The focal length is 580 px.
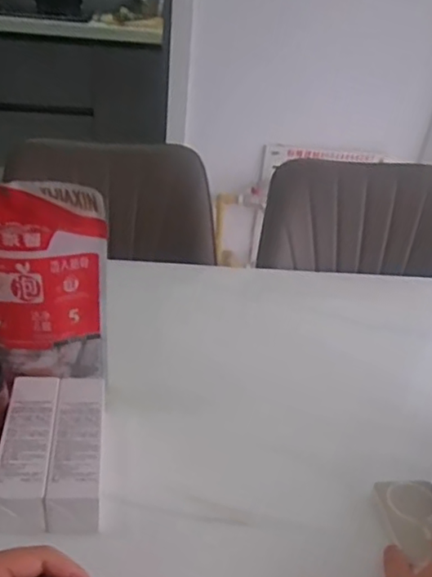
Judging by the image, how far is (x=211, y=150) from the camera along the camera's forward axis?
2.044 m

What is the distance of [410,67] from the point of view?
2.073m

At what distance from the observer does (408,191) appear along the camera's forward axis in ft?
3.893

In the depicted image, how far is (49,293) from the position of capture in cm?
61.1

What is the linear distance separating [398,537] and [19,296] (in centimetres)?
45.8

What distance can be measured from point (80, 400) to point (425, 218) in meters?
0.840

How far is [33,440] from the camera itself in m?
0.557

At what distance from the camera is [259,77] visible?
2012mm

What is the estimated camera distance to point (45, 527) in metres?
0.516

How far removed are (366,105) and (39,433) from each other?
182.8 centimetres

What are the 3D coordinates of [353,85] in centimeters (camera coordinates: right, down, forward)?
(43.8, -62.2, 208.4)

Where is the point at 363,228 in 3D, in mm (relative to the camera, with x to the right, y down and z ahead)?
(286, -100, 1198)

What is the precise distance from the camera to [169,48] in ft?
6.303

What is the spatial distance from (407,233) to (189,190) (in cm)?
44.1

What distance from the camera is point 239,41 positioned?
6.424 ft

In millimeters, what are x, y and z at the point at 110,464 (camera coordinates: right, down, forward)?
(-114, 190, 585)

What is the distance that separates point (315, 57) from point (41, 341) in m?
1.661
